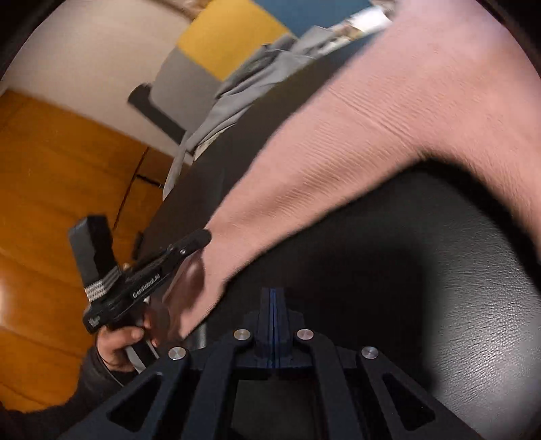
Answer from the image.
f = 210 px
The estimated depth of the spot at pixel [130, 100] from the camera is 89.2 centimetres.
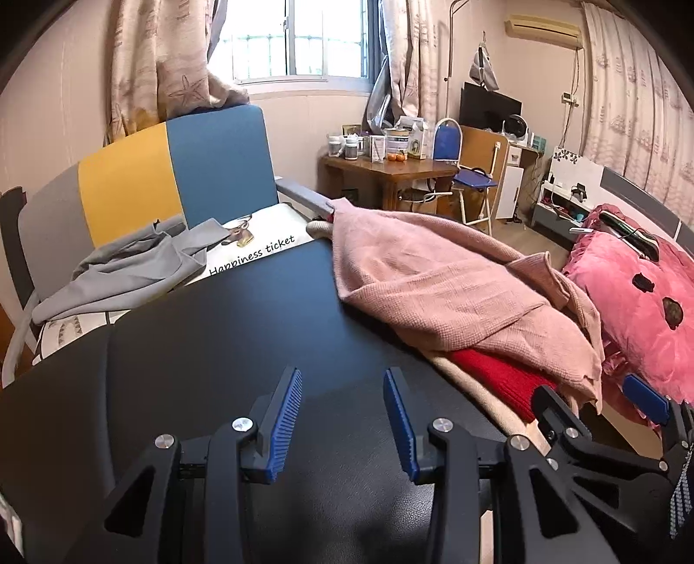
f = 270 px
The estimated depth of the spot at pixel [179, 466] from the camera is 5.6 centimetres.
